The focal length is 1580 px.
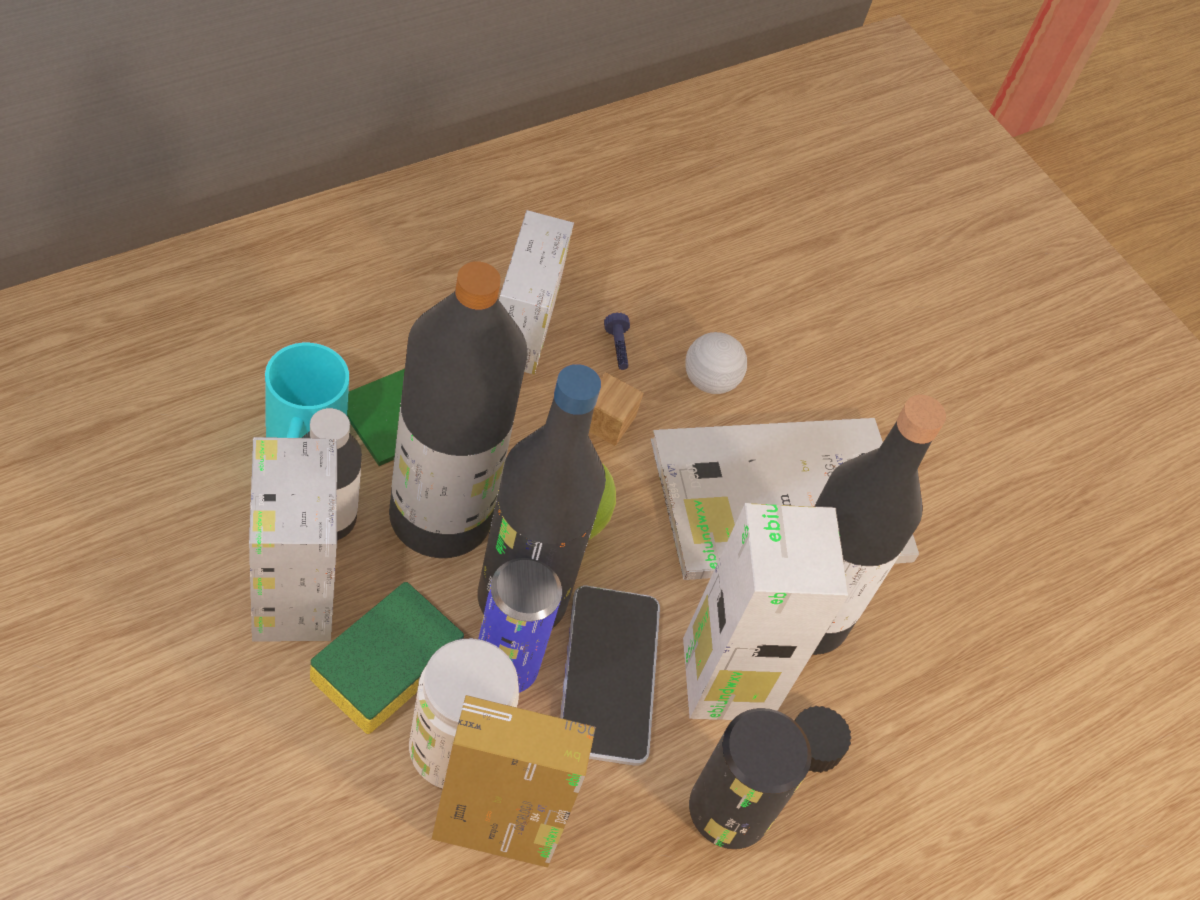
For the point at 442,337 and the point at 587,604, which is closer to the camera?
the point at 442,337

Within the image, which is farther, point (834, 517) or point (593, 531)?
point (593, 531)

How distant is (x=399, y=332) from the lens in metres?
1.441

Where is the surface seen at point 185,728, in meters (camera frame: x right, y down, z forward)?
(-0.315, 0.212, 1.196)

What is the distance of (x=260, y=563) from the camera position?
1145 millimetres

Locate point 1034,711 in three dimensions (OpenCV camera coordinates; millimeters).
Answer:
(367, 221, 1329)

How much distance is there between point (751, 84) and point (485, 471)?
27.03 inches

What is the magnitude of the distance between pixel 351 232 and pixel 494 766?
2.078ft

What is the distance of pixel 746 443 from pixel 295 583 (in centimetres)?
44.7

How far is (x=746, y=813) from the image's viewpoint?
115.2 centimetres

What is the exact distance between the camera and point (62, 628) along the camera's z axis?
122.5 centimetres

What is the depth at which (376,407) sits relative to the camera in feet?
4.532

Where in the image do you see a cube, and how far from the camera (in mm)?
[614, 409], 1383 mm

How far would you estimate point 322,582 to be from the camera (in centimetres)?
117.6

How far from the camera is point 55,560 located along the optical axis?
4.121ft

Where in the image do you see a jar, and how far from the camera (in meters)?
(446, 697), 1.112 meters

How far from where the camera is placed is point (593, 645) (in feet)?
4.216

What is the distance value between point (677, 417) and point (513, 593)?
34.2cm

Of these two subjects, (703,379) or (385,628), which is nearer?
(385,628)
